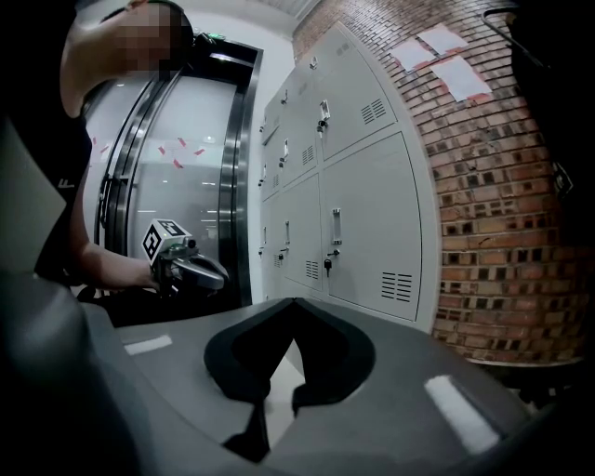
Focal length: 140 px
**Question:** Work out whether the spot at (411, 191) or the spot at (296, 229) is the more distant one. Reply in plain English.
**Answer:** The spot at (296, 229).

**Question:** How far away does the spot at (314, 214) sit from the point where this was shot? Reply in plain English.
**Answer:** Roughly 19.7 inches from the viewpoint.

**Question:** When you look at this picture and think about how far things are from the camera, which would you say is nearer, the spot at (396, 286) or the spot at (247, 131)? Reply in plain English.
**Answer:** The spot at (396, 286), by the look of it.

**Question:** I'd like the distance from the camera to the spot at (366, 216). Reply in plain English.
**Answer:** Looks like 13.1 inches.

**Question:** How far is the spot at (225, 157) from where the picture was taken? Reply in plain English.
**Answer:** Depth: 41.3 inches.

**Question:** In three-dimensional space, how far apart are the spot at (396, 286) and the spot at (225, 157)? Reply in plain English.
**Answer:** It's about 54.9 inches.

